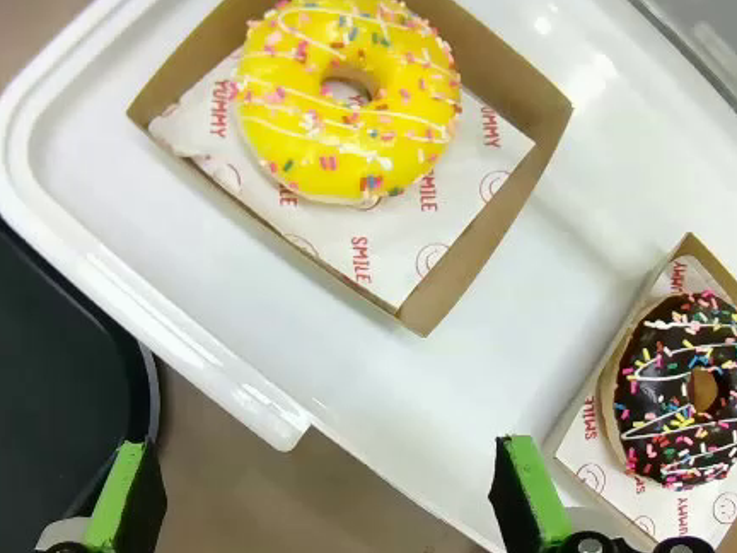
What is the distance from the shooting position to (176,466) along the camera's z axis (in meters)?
0.233

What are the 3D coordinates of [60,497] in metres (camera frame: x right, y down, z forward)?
(-0.130, 0.094, 0.230)

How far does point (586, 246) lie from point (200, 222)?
0.163 metres

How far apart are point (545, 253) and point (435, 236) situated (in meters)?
0.048

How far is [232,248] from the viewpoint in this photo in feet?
0.818

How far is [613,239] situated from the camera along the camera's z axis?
25.7 centimetres

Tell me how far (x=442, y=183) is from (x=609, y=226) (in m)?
0.077

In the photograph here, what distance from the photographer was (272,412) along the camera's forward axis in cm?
21.4

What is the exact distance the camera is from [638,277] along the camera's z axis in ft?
0.838

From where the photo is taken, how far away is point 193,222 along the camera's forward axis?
25.0 centimetres

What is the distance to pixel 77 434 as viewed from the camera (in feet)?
0.770

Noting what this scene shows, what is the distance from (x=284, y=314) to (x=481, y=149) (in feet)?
0.350

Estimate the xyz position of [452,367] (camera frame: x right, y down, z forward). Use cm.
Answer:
(3.4, 3.7, 24.6)

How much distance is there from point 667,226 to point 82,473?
27.7cm

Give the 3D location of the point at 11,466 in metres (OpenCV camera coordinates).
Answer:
(-0.156, 0.084, 0.233)

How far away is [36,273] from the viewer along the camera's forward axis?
24.5 centimetres

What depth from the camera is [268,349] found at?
24.2 centimetres

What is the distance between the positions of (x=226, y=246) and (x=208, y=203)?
2.0 cm
